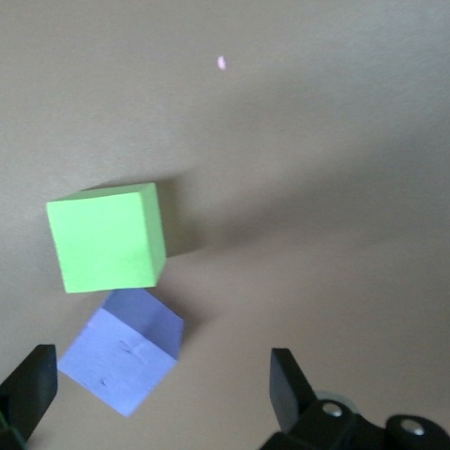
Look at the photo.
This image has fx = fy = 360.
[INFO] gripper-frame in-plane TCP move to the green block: Left 3.8 cm / up 5.7 cm.
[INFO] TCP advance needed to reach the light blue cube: 7.3 cm.
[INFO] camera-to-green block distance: 22.2 cm.
